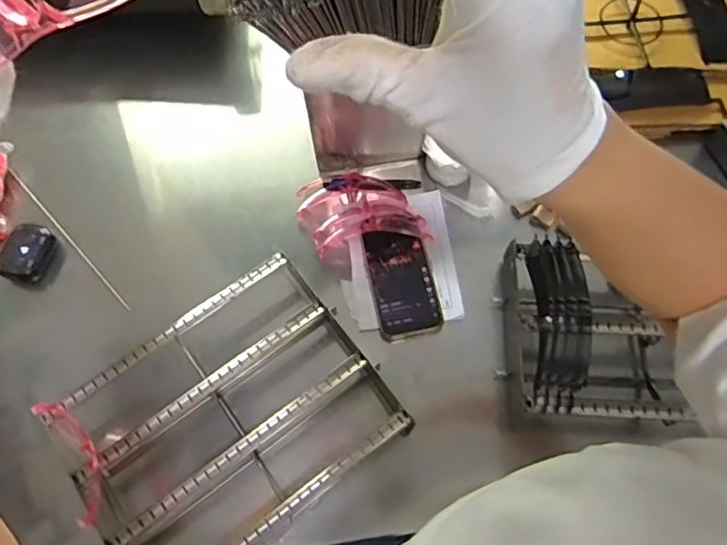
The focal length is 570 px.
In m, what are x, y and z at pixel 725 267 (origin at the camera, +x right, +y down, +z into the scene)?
(0.208, -0.003, 0.325)

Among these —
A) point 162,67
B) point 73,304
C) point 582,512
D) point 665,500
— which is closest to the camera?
point 665,500

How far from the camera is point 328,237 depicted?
0.72 meters

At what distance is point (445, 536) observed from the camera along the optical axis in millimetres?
360

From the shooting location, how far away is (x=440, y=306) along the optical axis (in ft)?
2.19

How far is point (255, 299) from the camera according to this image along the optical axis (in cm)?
73.2

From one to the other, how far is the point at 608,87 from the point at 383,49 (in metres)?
0.76

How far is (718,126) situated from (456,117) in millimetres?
681

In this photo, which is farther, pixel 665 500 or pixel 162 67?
pixel 162 67

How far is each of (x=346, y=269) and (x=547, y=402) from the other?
0.941 feet

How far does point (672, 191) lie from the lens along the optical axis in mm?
305

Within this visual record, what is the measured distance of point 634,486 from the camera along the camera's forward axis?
308 mm

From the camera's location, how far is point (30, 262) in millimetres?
694

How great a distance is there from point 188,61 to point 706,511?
33.98 inches

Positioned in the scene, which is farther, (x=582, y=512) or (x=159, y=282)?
(x=159, y=282)

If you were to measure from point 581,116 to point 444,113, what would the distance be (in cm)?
5.8

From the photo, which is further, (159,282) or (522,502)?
(159,282)

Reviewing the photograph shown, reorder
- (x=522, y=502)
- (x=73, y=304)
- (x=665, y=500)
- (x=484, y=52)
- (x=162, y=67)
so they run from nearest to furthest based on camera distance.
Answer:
(x=484, y=52) → (x=665, y=500) → (x=522, y=502) → (x=73, y=304) → (x=162, y=67)

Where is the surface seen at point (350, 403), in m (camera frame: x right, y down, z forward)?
(-0.015, 0.150, 0.650)

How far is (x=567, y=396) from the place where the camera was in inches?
22.38

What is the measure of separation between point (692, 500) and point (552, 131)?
0.638 feet

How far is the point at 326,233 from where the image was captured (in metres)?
0.72

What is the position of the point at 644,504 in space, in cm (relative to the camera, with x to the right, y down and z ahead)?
(14.7, 12.1, 29.6)
